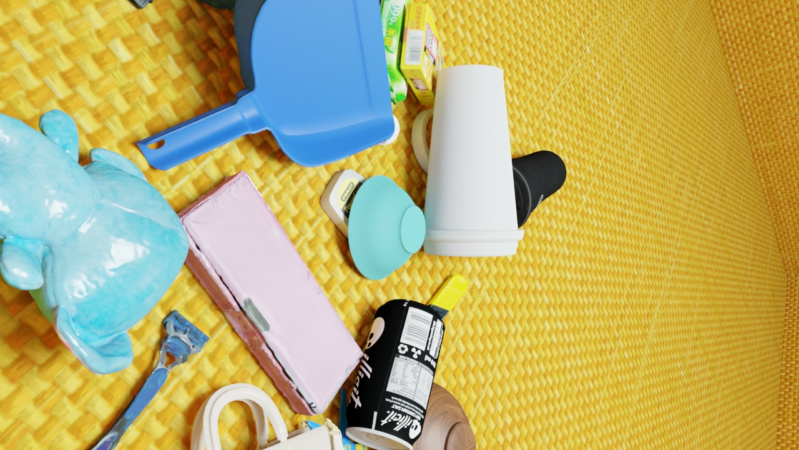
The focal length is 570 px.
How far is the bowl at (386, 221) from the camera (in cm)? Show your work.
Opposite edges: (382, 175), (382, 279)
True size parallel to the image plane ≈ 11.8 cm
Apparent size = 279 - 175 = 104 px
Distance = focal length · true size / apparent size = 570 · 11.8 / 104 = 64.7 cm
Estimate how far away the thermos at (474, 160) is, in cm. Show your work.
Opposite edges: (458, 65), (479, 257)
True size parallel to the image plane ≈ 23.8 cm
Apparent size = √((479 - 458)² + (257 - 65)²) = 193 px
Distance = focal length · true size / apparent size = 570 · 23.8 / 193 = 70.3 cm
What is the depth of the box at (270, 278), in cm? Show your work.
Opposite edges: (202, 196), (334, 397)
True size parallel to the image plane ≈ 22.7 cm
Apparent size = √((334 - 202)² + (397 - 196)²) = 240 px
Distance = focal length · true size / apparent size = 570 · 22.7 / 240 = 53.9 cm
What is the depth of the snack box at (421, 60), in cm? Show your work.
Opposite edges: (429, 7), (420, 103)
True size parallel to the image plane ≈ 11.8 cm
Apparent size = √((429 - 420)² + (103 - 7)²) = 96 px
Distance = focal length · true size / apparent size = 570 · 11.8 / 96 = 70.1 cm
